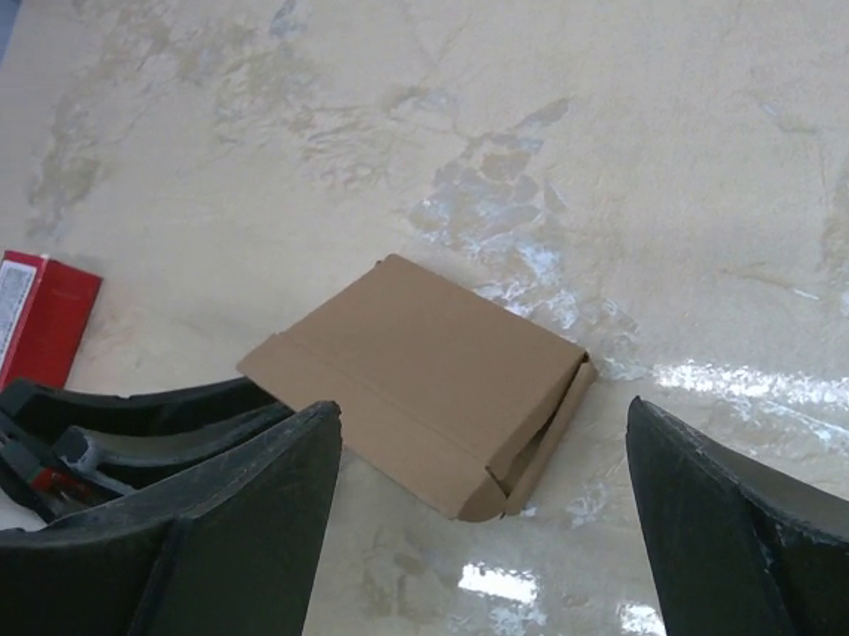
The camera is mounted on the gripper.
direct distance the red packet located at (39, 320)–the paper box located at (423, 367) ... 32.1 cm
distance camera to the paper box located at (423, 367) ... 26.8 cm
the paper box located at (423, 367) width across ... 14.0 cm
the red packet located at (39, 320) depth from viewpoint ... 40.9 cm
